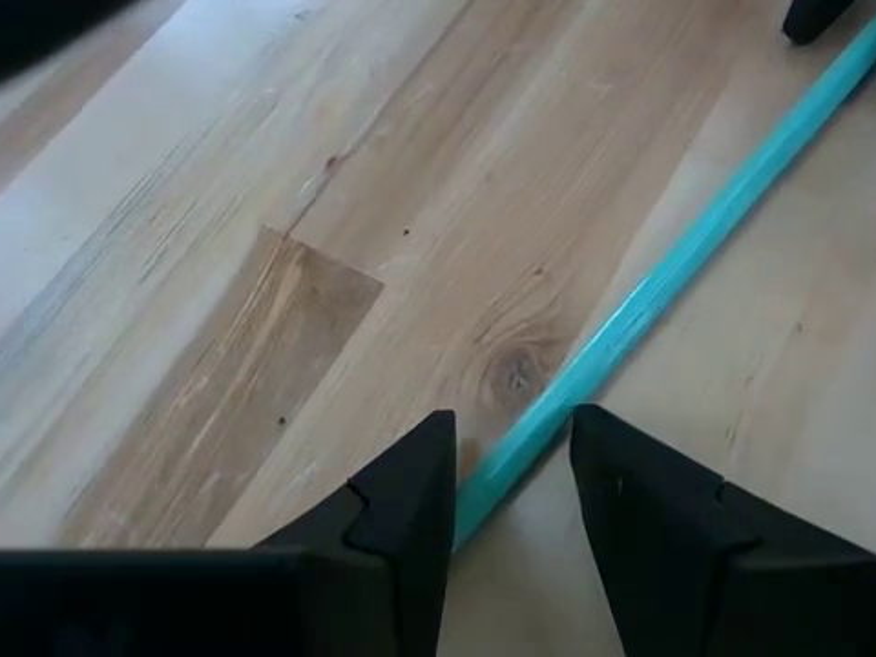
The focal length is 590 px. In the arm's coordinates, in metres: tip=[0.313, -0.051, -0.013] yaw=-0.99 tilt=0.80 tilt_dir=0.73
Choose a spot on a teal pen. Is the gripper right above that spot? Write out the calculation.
Teal pen: at (590, 367)
Where the gripper would land: (521, 439)
Error right in the picture ≈ 0.014 m
Error up in the picture ≈ 0.014 m
Picture right, in the arm's axes = (cos(yaw), sin(yaw)) = (cos(-0.99), sin(-0.99)) = (0.549, -0.836)
Picture up, in the arm's axes = (-sin(yaw), cos(yaw)) = (0.836, 0.549)
Move = error right × picture right + error up × picture up = 0.014 × (0.549, -0.836) + 0.014 × (0.836, 0.549) = (0.019, -0.004) m
New position = tip + move = (0.313, -0.051) + (0.019, -0.004) = (0.332, -0.055) m
Distance to move = √(0.019² + (-0.004)²) = 0.019 m
Lined up (within 0.02 m)? 0.019 < 0.02, so yes
